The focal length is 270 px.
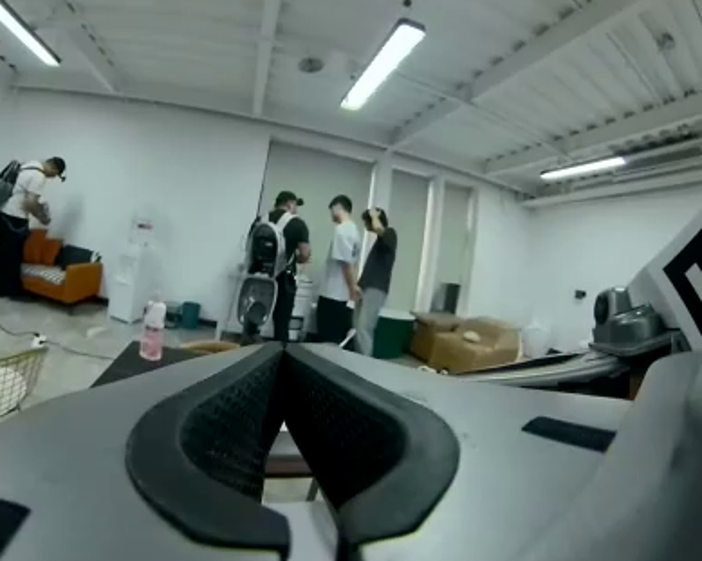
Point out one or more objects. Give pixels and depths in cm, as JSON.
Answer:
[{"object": "pink bottle", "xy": [152, 331], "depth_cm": 69.4}]

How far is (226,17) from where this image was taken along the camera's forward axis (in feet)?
4.225

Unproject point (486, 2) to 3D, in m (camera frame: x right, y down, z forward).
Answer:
(1.062, -1.703, 1.218)

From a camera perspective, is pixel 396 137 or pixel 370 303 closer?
pixel 370 303

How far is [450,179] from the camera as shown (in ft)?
13.703

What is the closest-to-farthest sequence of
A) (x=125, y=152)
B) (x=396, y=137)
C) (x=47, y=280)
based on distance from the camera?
(x=47, y=280) → (x=125, y=152) → (x=396, y=137)

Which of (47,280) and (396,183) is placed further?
(396,183)

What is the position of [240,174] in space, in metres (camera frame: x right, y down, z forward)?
(-1.272, -1.242, 2.848)

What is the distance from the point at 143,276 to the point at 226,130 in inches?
79.43

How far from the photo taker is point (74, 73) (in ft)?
4.961

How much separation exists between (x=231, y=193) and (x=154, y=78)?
5.626 ft

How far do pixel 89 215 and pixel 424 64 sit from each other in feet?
13.037

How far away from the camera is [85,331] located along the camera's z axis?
175.6 centimetres

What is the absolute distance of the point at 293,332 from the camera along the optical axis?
289.9cm

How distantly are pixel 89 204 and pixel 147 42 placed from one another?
2024 millimetres

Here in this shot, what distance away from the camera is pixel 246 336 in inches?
89.89

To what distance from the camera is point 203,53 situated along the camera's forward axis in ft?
5.476

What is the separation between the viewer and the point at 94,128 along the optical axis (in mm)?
1978
